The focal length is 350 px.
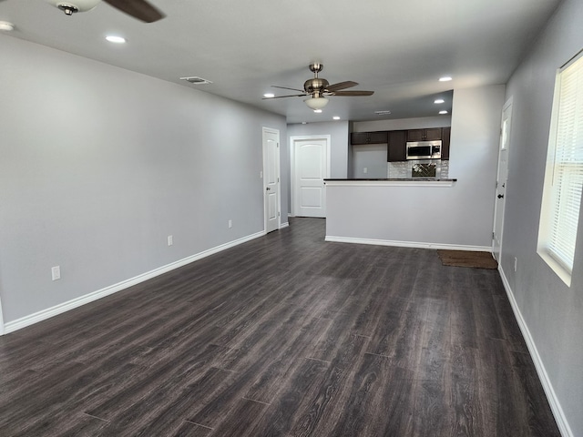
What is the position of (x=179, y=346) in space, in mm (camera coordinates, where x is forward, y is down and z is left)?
(2635, 968, 844)

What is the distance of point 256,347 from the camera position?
2607 mm

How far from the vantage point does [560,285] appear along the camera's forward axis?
6.35ft

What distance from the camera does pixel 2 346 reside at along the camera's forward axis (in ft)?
8.79

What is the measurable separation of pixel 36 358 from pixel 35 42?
8.52ft

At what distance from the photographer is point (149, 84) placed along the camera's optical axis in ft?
13.6

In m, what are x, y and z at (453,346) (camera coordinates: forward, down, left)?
(2.58, 0.95, -1.20)

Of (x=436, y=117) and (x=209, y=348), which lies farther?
(x=436, y=117)

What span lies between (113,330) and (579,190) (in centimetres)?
340

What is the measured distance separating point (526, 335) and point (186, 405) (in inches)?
96.6

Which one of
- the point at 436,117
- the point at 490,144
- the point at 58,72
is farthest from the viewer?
the point at 436,117

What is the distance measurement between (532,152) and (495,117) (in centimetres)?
251

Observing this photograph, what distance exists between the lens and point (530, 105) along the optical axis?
3.05 m

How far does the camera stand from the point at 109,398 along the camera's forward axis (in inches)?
80.7

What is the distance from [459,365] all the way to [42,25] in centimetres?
391

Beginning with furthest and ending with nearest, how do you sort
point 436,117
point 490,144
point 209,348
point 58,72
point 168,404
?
1. point 436,117
2. point 490,144
3. point 58,72
4. point 209,348
5. point 168,404

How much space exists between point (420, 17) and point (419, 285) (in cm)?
265

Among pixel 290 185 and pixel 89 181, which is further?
pixel 290 185

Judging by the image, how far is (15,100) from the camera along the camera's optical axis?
2895mm

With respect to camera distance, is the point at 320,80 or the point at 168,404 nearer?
the point at 168,404

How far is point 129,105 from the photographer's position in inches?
154

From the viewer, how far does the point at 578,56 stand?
1.91 meters

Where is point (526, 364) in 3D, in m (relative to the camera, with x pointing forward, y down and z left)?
(2.33, 0.98, -1.57)
